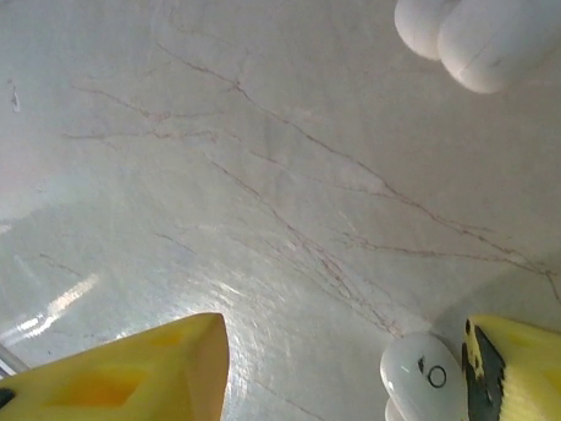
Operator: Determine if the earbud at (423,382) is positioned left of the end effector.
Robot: Nope
